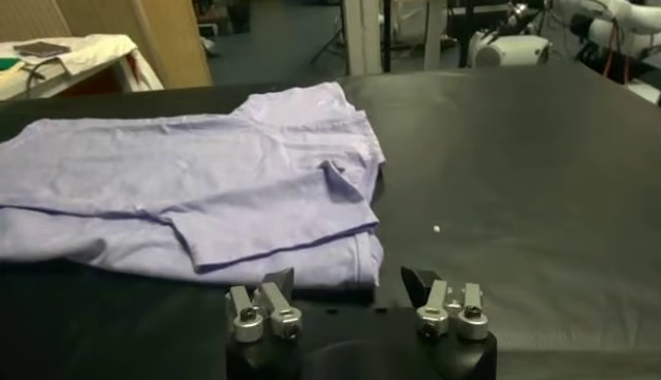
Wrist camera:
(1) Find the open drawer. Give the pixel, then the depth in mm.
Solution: can't see any open drawer
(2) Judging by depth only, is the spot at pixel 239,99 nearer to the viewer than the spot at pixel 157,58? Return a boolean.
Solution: true
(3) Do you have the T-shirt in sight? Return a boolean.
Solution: true
